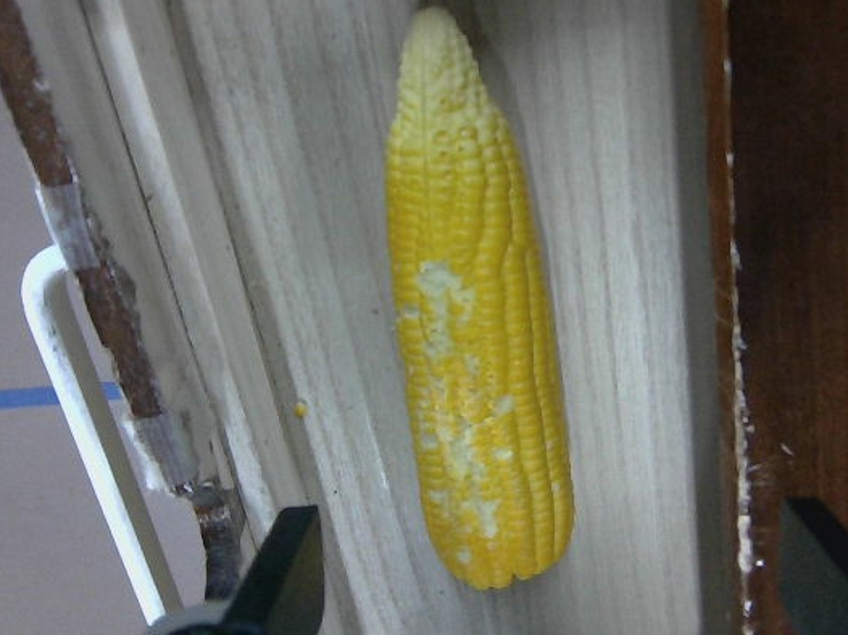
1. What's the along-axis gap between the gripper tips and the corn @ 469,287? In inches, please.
3.0 inches
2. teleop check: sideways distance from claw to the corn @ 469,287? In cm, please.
1.8 centimeters left
